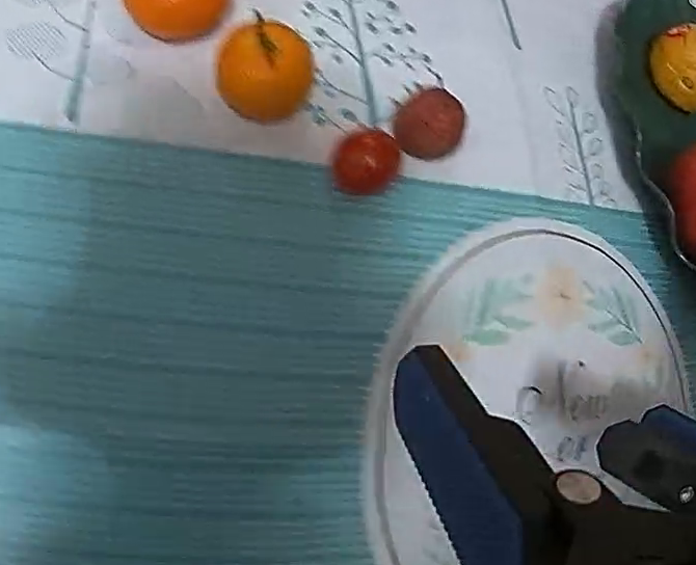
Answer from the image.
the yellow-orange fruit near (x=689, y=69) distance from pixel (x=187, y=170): 313 millimeters.
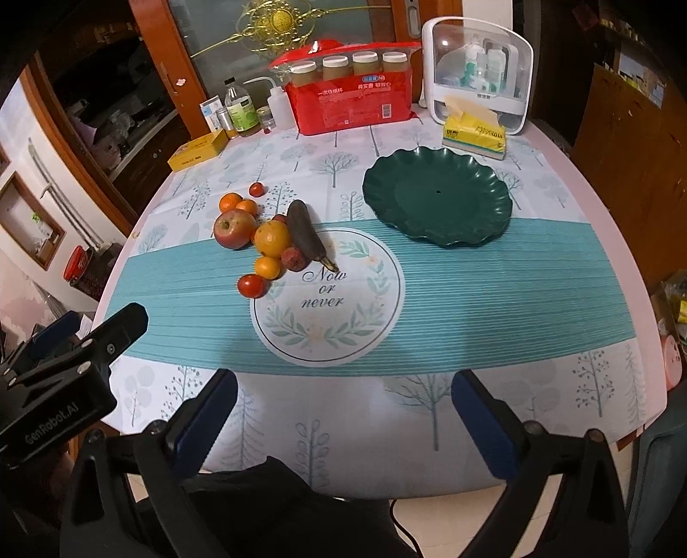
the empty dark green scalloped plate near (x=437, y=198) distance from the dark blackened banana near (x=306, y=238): 220 millimeters.
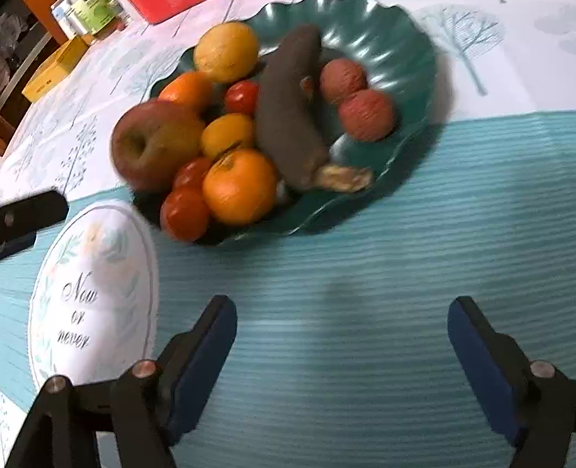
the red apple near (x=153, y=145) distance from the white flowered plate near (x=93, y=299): 141 millimeters.
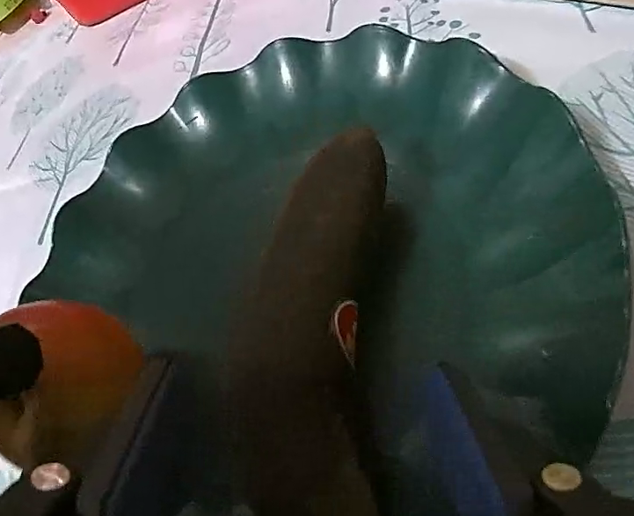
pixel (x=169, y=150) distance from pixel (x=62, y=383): 135 millimeters.
